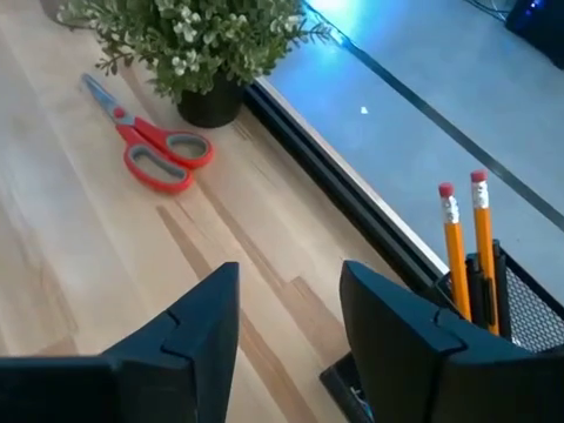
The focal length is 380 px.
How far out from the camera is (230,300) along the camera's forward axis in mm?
83

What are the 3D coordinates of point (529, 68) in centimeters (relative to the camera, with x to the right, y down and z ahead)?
(131.4, -76.2, 209.1)

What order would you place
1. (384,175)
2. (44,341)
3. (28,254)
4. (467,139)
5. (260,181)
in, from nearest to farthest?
(44,341) < (28,254) < (260,181) < (384,175) < (467,139)

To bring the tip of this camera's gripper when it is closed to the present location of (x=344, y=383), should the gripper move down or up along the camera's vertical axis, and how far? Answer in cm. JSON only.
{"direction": "down", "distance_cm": 9.9}

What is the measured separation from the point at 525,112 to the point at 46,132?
210.7 cm

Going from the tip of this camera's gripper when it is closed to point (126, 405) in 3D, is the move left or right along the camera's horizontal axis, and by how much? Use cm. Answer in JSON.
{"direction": "left", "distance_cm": 1.9}

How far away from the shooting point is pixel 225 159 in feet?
1.192

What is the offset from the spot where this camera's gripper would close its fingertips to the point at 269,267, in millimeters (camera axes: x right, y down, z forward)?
(-14, 27, 199)

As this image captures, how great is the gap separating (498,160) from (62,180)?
1751 mm

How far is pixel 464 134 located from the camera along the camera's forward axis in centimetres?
172.5

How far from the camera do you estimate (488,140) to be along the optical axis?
1.723 metres

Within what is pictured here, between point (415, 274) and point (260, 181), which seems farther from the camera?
point (260, 181)

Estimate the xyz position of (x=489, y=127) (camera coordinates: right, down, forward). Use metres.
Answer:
(0.938, -0.382, 1.774)

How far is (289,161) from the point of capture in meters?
0.375

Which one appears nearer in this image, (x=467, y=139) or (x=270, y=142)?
(x=270, y=142)

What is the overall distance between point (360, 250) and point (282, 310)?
0.290ft

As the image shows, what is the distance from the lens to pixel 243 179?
0.354 metres

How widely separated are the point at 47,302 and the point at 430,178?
4.933ft

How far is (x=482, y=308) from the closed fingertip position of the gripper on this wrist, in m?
0.155

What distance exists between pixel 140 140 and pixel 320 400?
0.883 ft

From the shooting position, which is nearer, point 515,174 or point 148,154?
point 148,154

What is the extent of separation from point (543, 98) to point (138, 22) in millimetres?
2254

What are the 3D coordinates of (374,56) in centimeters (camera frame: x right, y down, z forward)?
(46.2, -78.2, 194.7)

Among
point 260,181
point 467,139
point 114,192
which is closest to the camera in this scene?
point 114,192

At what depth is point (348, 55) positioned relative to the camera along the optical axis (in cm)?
192.3

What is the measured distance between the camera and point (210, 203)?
0.333 m

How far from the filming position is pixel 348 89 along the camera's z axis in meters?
1.770
